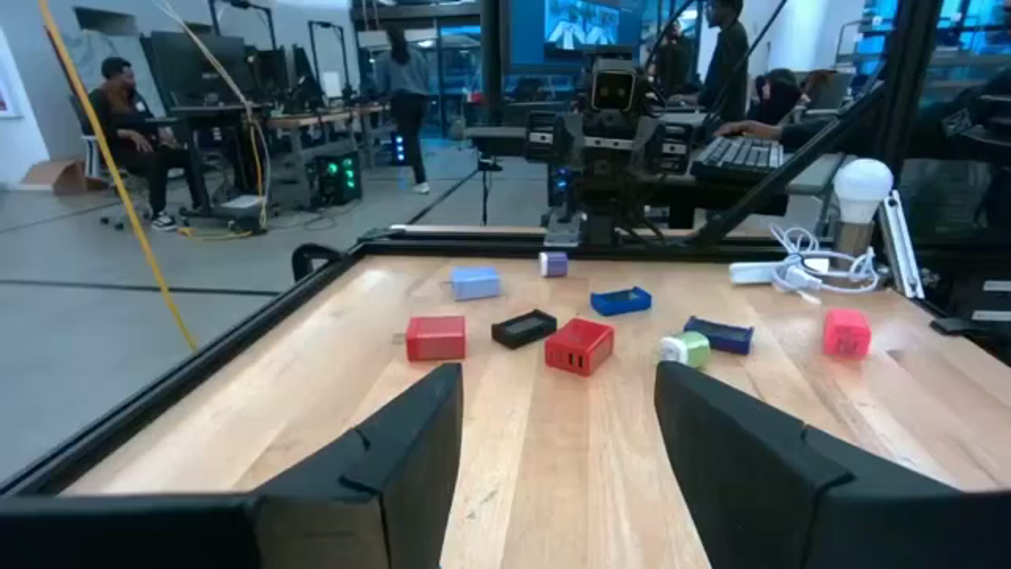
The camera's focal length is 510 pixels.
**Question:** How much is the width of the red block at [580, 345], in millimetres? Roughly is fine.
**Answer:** 58 mm

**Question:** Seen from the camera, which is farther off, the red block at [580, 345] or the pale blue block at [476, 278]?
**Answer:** the pale blue block

